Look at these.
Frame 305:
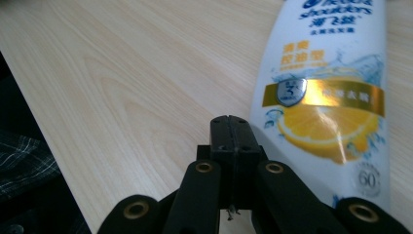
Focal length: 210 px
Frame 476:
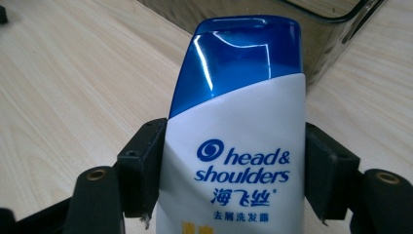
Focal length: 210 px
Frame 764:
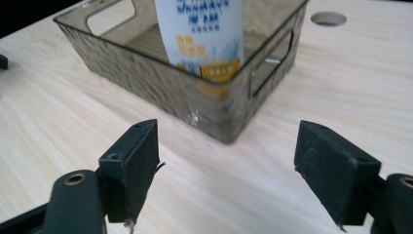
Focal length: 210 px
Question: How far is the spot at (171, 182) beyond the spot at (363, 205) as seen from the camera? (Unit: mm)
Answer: My estimate is 117 millimeters.

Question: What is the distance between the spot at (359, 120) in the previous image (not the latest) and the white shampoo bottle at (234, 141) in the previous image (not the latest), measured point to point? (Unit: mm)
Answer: About 125 millimeters.

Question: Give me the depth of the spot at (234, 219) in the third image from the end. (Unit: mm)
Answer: Roughly 92 millimeters.

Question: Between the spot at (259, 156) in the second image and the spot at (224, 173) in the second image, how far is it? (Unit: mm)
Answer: Straight line: 14 millimeters.

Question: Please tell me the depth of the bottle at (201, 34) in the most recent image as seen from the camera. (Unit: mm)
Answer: Around 143 millimeters.

